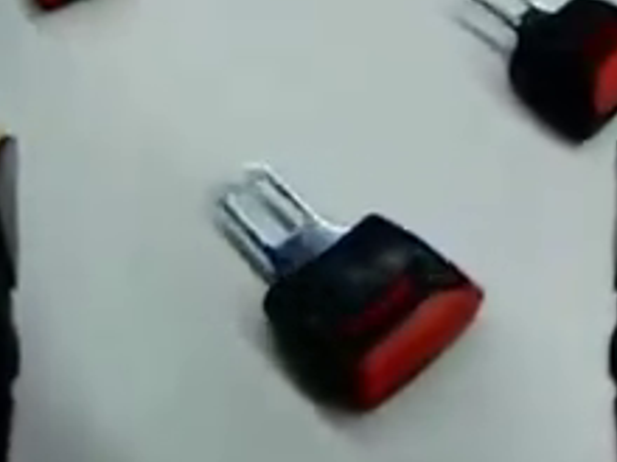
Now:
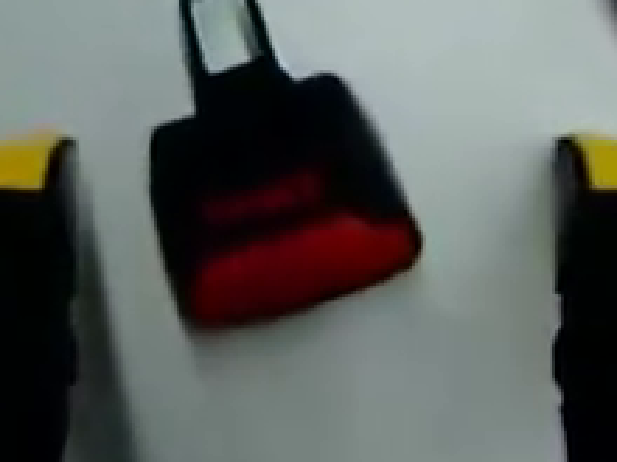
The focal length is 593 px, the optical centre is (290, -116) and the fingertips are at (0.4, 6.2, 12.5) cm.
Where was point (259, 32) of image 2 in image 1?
[295, 206]
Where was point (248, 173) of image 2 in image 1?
[353, 296]
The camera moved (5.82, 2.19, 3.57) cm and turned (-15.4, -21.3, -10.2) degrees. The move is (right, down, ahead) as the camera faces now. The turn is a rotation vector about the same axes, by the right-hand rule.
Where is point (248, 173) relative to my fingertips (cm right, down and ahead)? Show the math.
Match in image 1: (353, 296)
Lens distortion: noticeable, but triangulation still works here
Corrected for the turn = (353, 296) rotated by (15.4, 21.3, 10.2) degrees = (509, 139)
Shift in x = 509 - 248 = 261 px
Pixels from centre = 509 - 290 = 219 px
Depth = (focal length × move right - pixels from centre × move ahead) / shift = (593 × 5.82 - 219 × 3.57) / 261 = (3451.26 - 781.83) / 261 = 2669.43 / 261 = 10.2 cm
Right of the camera ≈ -0.8 cm
Down from the camera ≈ 5.5 cm
Offset = (right, down, depth) - fingertips = (-0.8, 5.5, 10.2) - (0.4, 6.2, 12.5) = (-1.2, -0.7, -2.3) cm
Between the fingers? yes
